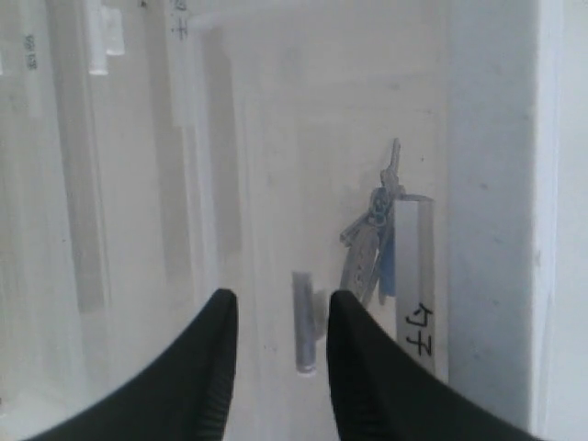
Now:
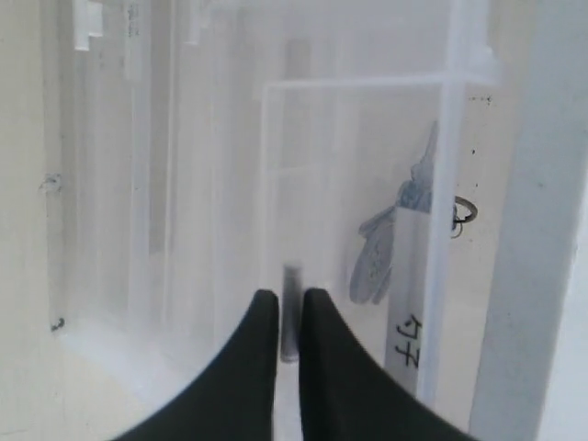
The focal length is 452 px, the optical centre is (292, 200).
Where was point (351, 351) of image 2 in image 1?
on the gripper
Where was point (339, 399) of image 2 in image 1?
on the gripper
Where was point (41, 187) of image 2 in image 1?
out of view
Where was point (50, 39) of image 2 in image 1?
out of view
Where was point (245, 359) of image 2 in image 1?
on the gripper
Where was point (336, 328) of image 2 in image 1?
on the gripper
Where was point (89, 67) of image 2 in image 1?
out of view
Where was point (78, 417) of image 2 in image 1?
out of view
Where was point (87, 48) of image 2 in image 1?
out of view
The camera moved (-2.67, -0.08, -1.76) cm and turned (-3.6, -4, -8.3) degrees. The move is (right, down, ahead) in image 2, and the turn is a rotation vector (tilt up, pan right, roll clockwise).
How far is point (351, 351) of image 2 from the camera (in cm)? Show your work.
Match in image 1: it moves with the camera, so can't triangulate
Depth: about 8.8 cm
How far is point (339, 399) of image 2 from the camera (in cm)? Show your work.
Match in image 1: it moves with the camera, so can't triangulate
Depth: about 7.0 cm
